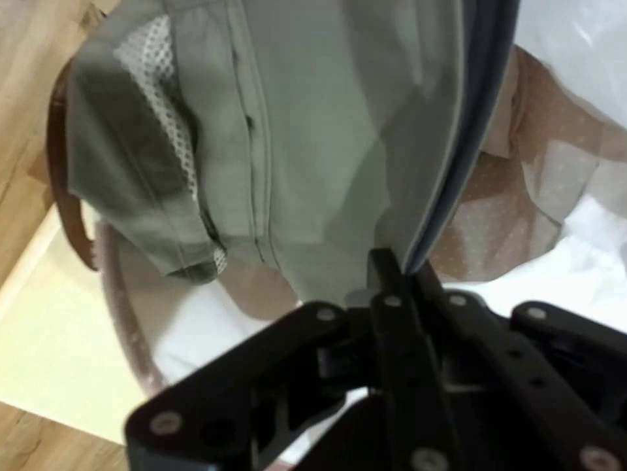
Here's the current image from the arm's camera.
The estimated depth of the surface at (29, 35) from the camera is 1.02m.
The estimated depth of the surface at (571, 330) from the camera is 0.11m.
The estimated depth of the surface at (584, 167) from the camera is 0.38m.
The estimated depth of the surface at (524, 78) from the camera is 0.52m.
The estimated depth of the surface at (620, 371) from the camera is 0.10m.
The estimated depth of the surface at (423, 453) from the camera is 0.07m.
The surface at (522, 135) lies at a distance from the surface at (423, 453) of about 0.51m.
